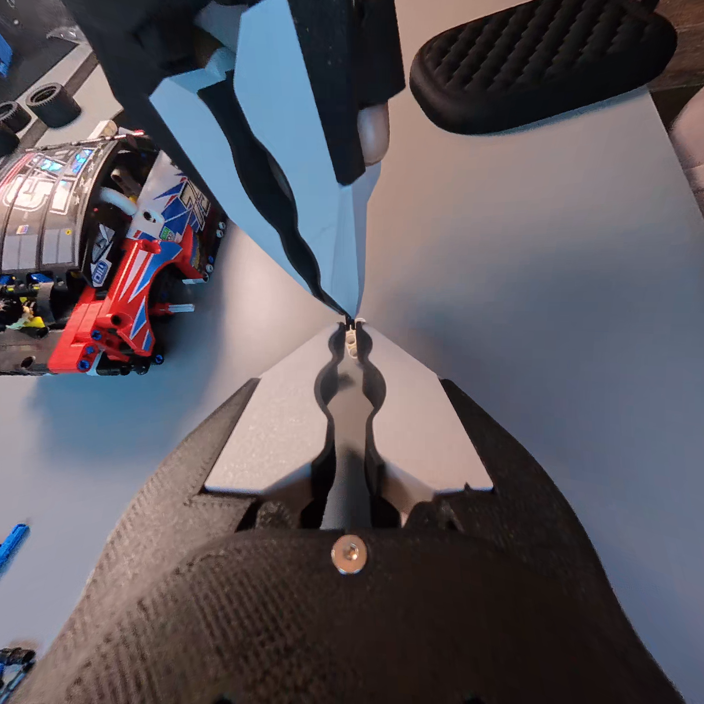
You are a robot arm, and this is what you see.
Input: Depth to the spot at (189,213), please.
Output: 20 cm
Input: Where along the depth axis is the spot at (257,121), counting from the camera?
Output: 9 cm
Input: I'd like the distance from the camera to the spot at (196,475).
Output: 7 cm
